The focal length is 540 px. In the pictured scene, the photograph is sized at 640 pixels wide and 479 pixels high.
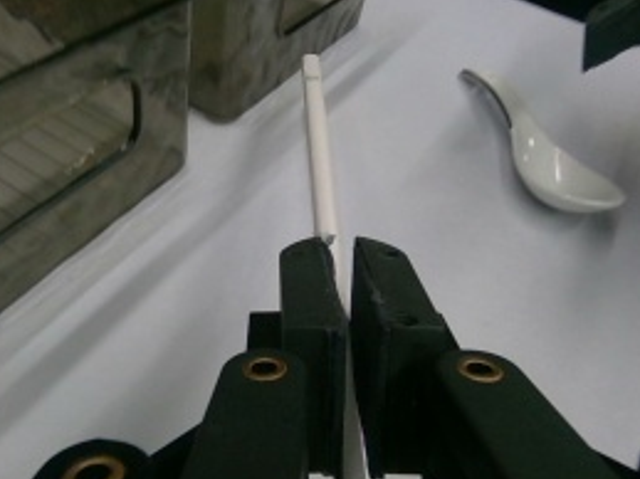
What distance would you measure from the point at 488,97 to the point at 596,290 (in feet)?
0.442

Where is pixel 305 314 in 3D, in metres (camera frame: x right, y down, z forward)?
(-0.002, 0.011, 0.080)

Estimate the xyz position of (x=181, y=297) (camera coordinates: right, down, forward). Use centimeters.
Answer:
(-4.8, 2.0, 18.5)

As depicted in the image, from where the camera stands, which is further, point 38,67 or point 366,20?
point 366,20

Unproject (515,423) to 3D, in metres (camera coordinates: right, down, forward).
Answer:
(0.022, 0.021, 0.062)

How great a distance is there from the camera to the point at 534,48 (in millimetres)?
370

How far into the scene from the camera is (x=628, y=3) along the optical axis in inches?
8.84

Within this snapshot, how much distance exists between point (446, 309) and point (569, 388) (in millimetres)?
51

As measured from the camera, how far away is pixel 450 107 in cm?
30.1

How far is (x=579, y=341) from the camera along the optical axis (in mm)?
211

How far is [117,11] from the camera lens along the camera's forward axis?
199 millimetres

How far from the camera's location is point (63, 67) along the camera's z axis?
135 mm

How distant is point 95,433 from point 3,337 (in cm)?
4.4

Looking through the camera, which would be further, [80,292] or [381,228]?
[381,228]

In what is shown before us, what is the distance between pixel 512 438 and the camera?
0.059 meters

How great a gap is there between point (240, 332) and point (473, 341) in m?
0.085

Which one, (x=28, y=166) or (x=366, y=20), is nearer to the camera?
(x=28, y=166)

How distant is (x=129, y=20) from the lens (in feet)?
0.497

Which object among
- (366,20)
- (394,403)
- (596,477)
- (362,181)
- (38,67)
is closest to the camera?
(596,477)

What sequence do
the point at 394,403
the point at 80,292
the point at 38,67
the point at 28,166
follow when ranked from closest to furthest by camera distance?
the point at 394,403 < the point at 38,67 < the point at 80,292 < the point at 28,166

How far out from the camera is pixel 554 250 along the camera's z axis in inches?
9.54

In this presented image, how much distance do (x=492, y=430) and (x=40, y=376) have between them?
0.142 m

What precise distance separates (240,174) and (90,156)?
0.062m
